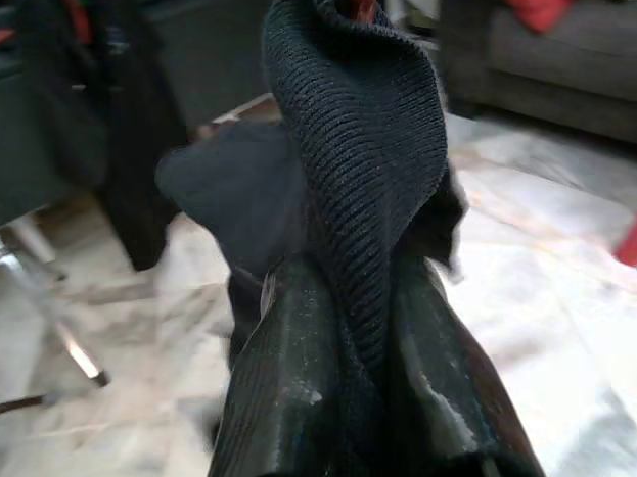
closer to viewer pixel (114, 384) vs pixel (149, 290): Pixel (114, 384)
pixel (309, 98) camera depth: 7 cm
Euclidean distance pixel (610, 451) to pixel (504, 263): 42 cm
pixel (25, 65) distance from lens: 71 cm
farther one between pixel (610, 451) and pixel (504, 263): Pixel (504, 263)
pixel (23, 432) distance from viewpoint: 83 cm
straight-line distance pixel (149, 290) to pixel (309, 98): 111 cm
